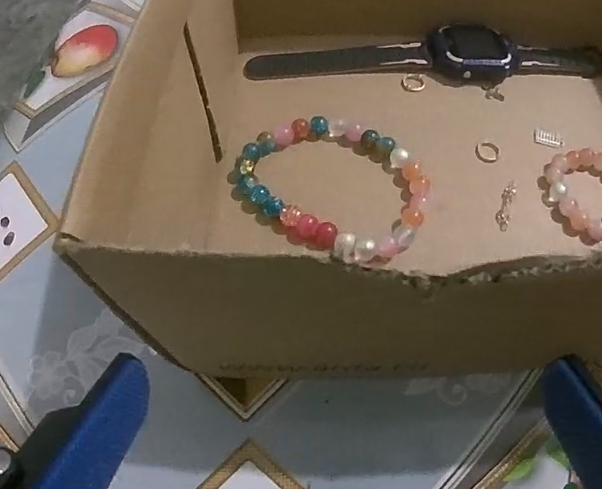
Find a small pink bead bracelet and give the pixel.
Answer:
(588, 192)

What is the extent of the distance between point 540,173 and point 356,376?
148 mm

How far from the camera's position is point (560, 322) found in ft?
0.424

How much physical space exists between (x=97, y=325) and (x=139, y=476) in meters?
0.071

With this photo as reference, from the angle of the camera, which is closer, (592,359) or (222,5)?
(592,359)

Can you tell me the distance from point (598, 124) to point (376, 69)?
0.143 meters

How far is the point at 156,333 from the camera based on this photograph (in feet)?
0.479

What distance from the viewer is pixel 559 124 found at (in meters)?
0.255

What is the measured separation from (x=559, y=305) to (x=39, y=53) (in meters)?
1.305

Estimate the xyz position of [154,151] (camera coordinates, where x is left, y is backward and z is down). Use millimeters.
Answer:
(48, -151, -30)

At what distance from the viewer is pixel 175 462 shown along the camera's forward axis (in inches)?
7.16

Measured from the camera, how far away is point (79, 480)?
7.7cm

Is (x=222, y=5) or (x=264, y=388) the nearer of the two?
(x=264, y=388)

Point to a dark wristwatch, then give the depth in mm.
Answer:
(467, 54), 266 mm

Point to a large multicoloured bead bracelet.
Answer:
[331,188]

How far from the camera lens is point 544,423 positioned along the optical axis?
0.587 ft

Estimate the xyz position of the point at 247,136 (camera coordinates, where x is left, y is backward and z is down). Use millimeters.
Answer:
(29, -262, -58)

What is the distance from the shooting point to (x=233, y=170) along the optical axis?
0.249m

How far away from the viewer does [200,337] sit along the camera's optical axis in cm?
14.6

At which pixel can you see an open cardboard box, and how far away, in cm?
(500, 329), 13.2 cm
